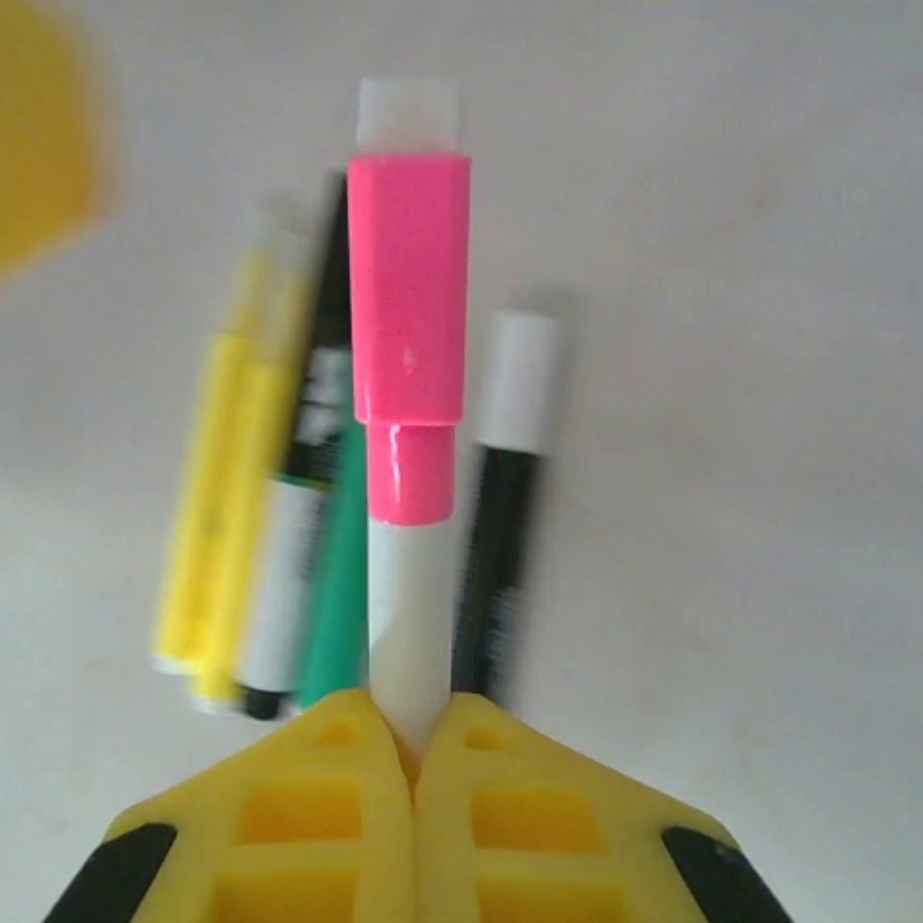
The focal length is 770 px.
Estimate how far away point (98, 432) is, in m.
0.252
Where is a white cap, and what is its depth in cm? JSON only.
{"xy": [529, 341], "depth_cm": 17.4}
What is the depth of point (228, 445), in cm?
21.2
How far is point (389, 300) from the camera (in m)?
0.069
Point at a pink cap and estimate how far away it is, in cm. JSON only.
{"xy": [407, 199], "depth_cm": 6.6}
